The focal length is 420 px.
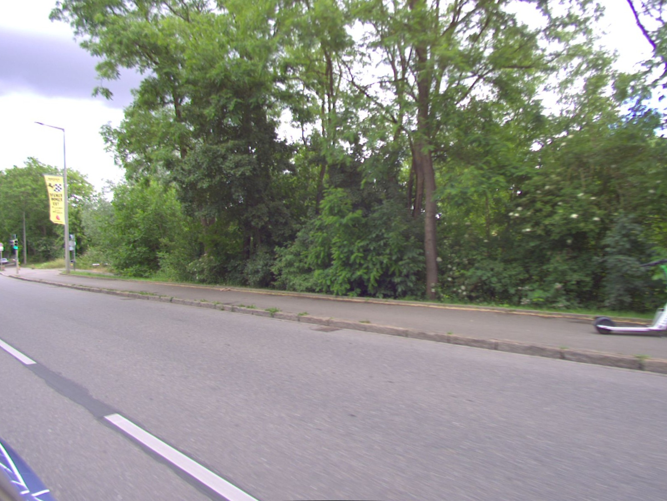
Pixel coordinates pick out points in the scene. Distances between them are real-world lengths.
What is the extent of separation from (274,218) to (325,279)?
3.76 metres

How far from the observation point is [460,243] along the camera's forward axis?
12646mm

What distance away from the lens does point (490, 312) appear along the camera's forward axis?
8.88 m

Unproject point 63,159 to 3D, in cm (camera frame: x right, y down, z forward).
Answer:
(-2104, -690, 3252)

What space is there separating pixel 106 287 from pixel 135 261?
4252mm

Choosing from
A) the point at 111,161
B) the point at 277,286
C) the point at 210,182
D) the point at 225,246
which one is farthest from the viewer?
the point at 225,246

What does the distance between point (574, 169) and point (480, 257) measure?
3.06m

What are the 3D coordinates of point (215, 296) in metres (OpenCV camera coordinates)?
(-4.02, 1.53, 14.19)

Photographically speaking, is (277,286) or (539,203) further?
(277,286)

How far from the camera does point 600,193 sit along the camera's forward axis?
30.1 feet

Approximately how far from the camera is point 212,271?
19.2 meters

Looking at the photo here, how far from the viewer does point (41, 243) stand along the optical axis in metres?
67.2

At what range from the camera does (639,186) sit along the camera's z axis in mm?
8774

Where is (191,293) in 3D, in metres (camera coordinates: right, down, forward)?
(-5.32, 1.57, 15.61)

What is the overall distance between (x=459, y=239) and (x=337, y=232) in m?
3.63

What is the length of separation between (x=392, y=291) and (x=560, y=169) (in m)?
5.21

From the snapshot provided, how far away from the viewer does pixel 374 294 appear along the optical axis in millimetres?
11953

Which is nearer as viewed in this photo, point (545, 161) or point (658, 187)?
point (658, 187)

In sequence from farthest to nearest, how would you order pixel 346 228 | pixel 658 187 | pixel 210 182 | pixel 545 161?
1. pixel 210 182
2. pixel 346 228
3. pixel 545 161
4. pixel 658 187

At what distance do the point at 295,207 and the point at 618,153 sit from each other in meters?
11.7

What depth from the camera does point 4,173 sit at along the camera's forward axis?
76690 millimetres

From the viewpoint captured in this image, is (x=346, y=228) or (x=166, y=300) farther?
(x=166, y=300)

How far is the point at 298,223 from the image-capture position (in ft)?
51.6
